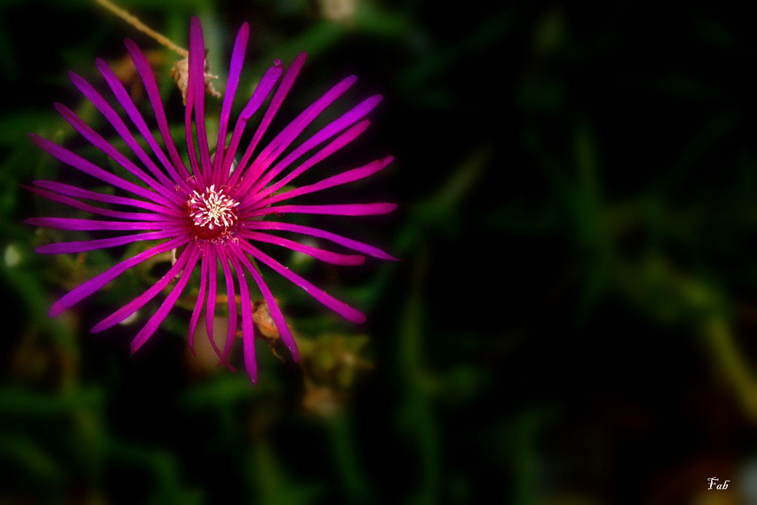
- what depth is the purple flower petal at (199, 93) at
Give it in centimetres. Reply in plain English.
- The range from the camera to the purple flower petal at (199, 93) is 8.5 cm.
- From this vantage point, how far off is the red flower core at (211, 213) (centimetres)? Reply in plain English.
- In this image, the depth of the red flower core at (211, 213) is roughly 10.1 cm.
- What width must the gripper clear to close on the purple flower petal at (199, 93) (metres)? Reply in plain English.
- The breadth of the purple flower petal at (199, 93) is about 0.002 m.
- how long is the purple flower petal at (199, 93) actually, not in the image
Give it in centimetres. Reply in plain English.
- The true length of the purple flower petal at (199, 93), not its pixel size, is 1.9 cm.
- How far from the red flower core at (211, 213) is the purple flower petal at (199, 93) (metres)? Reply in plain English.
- distance from the purple flower petal at (199, 93) to the red flower core at (211, 213) is roughly 0.020 m
